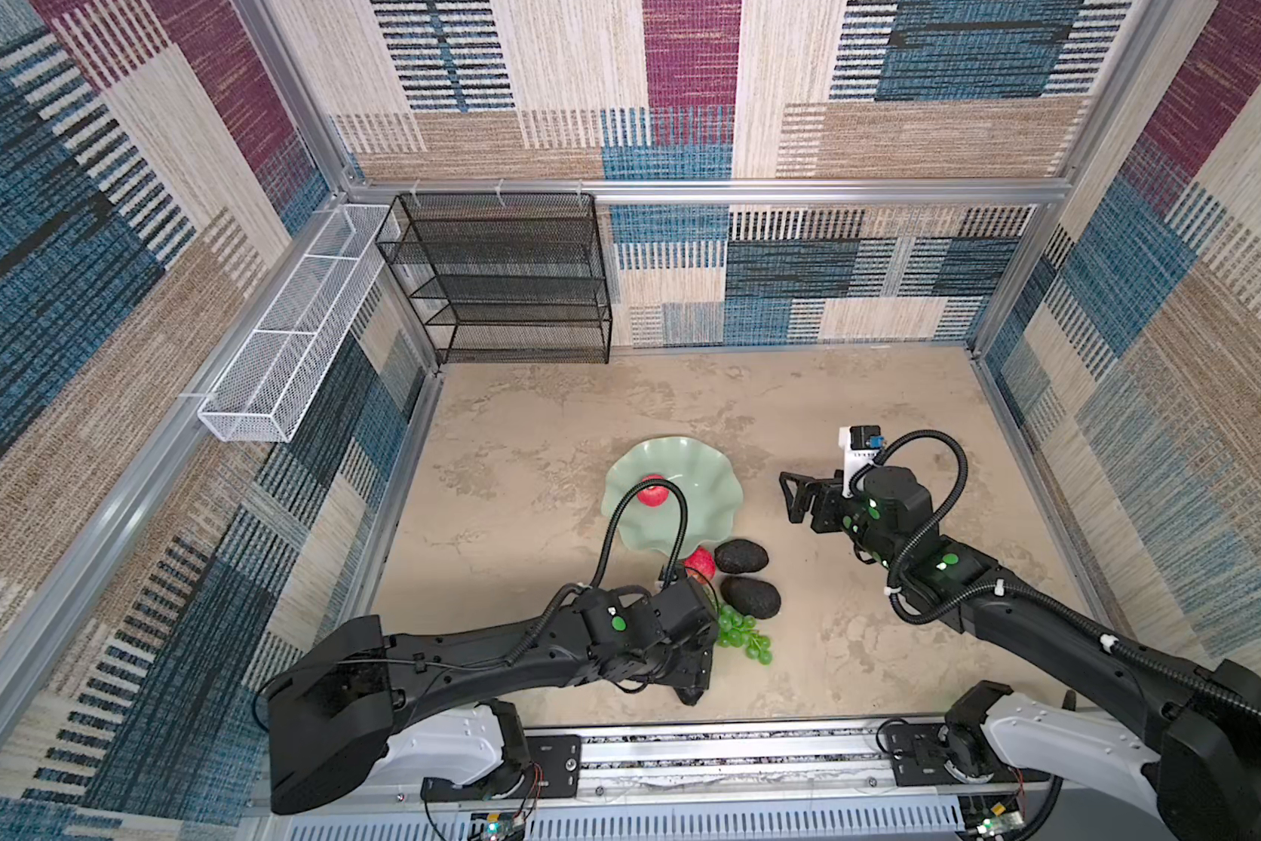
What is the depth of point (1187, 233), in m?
0.749
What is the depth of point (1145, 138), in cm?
81.6
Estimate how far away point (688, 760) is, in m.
0.765
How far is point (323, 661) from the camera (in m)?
0.444
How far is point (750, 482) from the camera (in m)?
1.040
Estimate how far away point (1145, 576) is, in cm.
84.0
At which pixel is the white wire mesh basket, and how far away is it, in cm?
(265, 391), 71.6 cm
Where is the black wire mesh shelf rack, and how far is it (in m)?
(501, 277), 1.127 m
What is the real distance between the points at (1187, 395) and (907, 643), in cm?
50.4
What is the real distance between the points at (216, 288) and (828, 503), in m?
0.806
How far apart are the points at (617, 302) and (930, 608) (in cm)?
82.1
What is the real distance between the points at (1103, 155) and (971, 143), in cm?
19.9
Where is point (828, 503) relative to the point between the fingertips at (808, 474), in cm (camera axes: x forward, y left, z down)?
-10.4, -0.3, 2.5
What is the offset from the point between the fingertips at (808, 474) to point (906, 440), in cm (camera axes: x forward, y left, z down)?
-13.6, -9.0, -5.7
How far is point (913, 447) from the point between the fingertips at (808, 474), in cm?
17.4
